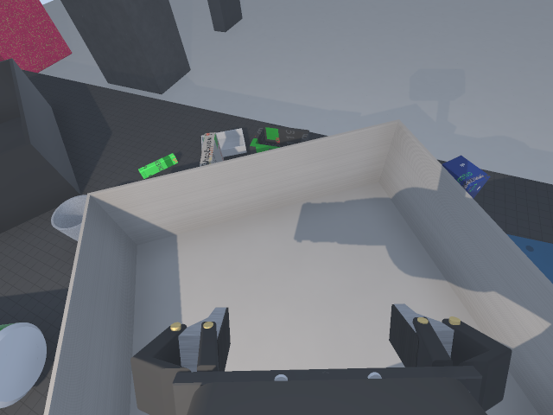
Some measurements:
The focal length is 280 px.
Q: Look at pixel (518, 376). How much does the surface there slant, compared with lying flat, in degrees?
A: 89°
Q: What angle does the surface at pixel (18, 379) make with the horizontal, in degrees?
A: 90°
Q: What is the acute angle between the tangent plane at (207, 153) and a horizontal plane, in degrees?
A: 1°
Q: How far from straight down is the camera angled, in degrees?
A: 38°
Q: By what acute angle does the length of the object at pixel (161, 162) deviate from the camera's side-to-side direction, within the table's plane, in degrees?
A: 35°
